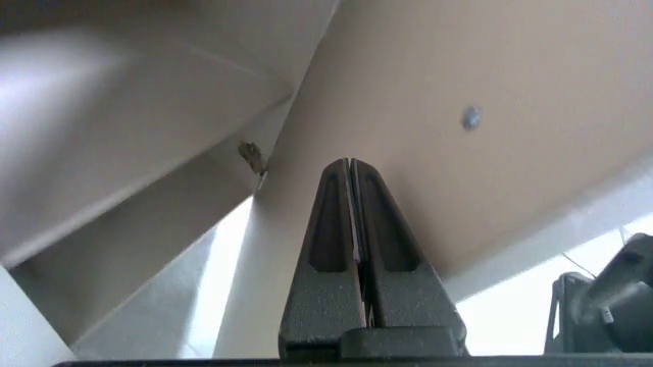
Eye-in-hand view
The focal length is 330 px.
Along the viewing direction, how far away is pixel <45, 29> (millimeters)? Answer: 397 millimeters.
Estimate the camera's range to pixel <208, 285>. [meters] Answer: 0.699 meters.
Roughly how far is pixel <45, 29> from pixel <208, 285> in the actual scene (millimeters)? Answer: 511 millimeters.
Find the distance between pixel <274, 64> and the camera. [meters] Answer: 0.501 meters.
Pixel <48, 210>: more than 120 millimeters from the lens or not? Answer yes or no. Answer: Yes.
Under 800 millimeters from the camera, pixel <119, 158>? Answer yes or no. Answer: Yes.
